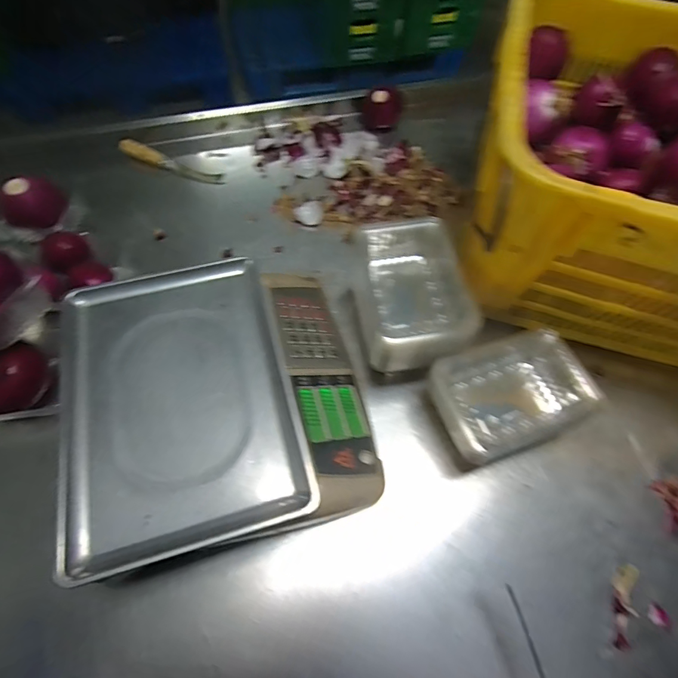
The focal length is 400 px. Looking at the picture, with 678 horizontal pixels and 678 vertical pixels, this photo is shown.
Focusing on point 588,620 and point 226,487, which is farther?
point 588,620

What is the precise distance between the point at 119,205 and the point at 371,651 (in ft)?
2.613

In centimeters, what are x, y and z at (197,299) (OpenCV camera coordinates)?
(-18.9, -5.2, 53.9)

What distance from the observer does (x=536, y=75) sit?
1.887 ft

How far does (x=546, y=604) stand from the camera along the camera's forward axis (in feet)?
1.562

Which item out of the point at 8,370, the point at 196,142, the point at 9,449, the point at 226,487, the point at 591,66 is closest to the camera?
the point at 226,487

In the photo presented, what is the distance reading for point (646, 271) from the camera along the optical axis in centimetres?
46.0

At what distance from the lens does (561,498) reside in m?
0.523

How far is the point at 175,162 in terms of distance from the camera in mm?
818

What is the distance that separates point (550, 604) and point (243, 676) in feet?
1.198

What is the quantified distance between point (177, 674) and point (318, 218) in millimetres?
679

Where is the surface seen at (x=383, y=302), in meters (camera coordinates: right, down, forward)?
(0.062, -0.050, 0.559)

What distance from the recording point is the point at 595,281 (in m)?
0.501

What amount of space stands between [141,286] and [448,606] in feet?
1.824

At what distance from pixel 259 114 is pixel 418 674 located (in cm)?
102.8

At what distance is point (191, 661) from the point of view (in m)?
0.454

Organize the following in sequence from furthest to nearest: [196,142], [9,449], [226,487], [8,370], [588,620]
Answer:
[196,142]
[9,449]
[8,370]
[588,620]
[226,487]

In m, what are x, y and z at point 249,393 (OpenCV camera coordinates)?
(-0.105, 0.064, 0.474)

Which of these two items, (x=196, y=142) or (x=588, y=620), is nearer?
(x=588, y=620)

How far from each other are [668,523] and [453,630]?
31.4cm

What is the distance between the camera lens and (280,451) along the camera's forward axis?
44.2 cm

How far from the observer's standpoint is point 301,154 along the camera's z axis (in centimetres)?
82.3
